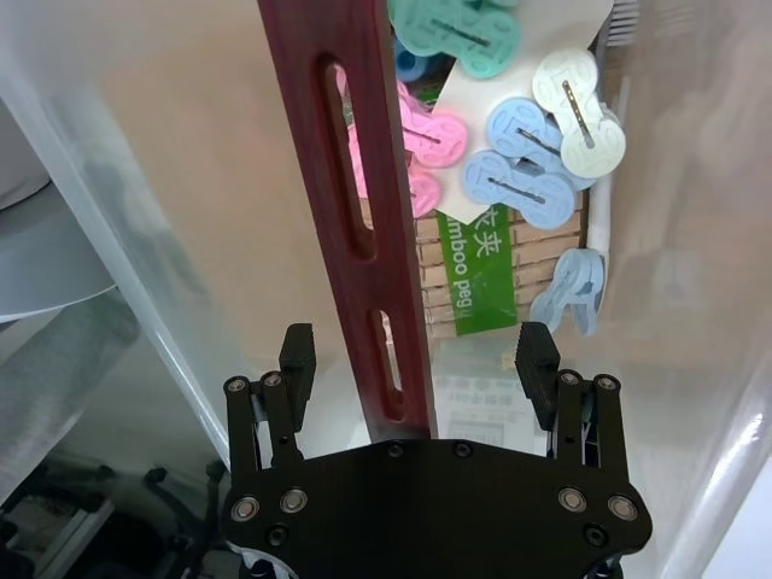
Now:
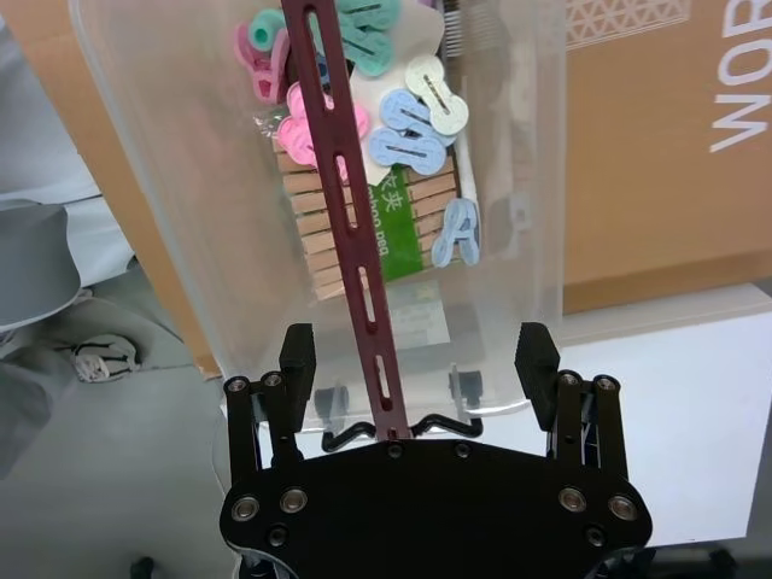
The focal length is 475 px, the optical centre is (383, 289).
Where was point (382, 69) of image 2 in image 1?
[499, 68]
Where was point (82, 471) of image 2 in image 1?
[170, 381]
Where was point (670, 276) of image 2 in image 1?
out of view
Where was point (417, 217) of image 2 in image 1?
[519, 265]
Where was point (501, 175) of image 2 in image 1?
[651, 220]
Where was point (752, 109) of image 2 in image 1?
out of view
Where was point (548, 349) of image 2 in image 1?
on the gripper
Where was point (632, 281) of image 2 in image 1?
out of view
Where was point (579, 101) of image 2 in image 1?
out of view
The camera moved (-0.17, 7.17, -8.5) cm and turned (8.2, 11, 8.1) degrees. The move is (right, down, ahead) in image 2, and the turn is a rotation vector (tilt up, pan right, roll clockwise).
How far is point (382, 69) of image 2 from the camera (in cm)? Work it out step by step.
Same point in image 1: (499, 68)
Lens distortion: small
Corrected for the turn = (499, 68) rotated by (-8.2, -11, -8.1) degrees = (377, 143)
Disparity in y = 143 - 69 = 74 px
Pixels from centre = 143 - 289 = -146 px
Depth = (focal length × move down - pixels from centre × move ahead) / disparity = (475 × 7.17 - (-146) × (-8.5)) / 74 = (3405.75 - 1241) / 74 = 2164.75 / 74 = 29.3 cm
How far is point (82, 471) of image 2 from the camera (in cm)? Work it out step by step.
Same point in image 1: (170, 381)
Lens distortion: small
Corrected for the turn = (170, 381) rotated by (-8.2, -11, -8.1) degrees = (59, 511)
Disparity in y = 511 - 471 = 40 px
Pixels from centre = 511 - 289 = 222 px
Depth = (focal length × move down - pixels from centre × move ahead) / disparity = (475 × 7.17 - 222 × (-8.5)) / 40 = (3405.75 - (-1887)) / 40 = 5292.75 / 40 = 132.3 cm
